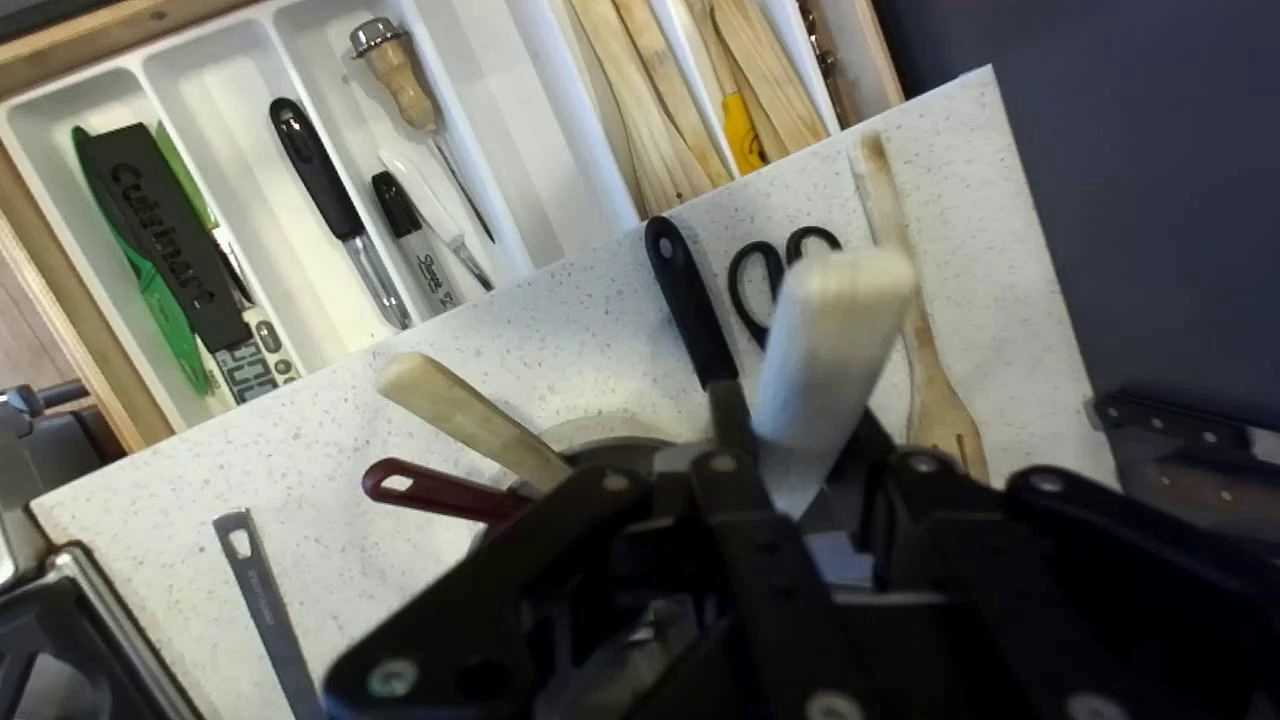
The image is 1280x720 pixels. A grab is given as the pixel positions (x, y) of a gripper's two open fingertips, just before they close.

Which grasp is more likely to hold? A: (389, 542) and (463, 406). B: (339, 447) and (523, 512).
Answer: B

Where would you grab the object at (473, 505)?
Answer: [[357, 435], [515, 504]]

